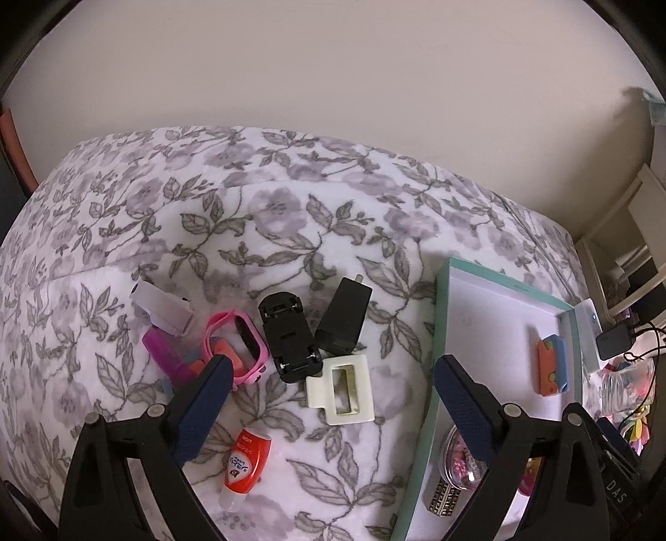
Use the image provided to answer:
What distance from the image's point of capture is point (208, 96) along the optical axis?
0.321 meters

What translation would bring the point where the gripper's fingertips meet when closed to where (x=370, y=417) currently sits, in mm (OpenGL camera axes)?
(27, -57, -30)

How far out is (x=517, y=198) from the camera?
37.8 centimetres

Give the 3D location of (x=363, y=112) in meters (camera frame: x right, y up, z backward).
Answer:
(0.049, 0.268, -0.328)

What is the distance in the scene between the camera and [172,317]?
0.565 feet

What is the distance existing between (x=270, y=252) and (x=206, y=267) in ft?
0.217

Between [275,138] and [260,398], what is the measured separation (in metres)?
0.355

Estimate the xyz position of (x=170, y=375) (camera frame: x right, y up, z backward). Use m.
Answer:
(-0.119, -0.066, -0.154)

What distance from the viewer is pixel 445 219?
0.997ft

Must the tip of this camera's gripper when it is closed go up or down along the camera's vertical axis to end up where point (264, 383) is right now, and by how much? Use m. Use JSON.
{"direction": "down", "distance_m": 0.043}

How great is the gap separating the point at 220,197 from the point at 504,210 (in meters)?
0.425

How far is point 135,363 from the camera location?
0.175 meters

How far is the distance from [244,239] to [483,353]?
269 millimetres

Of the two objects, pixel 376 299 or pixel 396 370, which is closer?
pixel 396 370

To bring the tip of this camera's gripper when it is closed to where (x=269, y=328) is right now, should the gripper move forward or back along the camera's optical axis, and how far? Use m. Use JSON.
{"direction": "forward", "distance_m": 0.059}

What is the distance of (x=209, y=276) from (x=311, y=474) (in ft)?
0.640

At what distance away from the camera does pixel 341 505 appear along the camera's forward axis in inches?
5.77

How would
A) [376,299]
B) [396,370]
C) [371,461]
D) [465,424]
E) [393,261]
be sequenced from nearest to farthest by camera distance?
[465,424], [371,461], [396,370], [376,299], [393,261]

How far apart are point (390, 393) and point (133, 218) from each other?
1.164ft

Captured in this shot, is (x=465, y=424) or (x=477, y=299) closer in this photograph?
(x=465, y=424)

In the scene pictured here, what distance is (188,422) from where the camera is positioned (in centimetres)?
6.6

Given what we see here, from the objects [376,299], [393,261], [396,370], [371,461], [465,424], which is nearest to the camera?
[465,424]

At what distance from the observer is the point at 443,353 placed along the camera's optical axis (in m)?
0.187

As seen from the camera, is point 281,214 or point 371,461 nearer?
point 371,461

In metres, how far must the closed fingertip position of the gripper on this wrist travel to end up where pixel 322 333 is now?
0.048

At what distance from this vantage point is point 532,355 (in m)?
0.223

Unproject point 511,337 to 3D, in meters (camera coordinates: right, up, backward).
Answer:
(0.201, -0.058, -0.231)
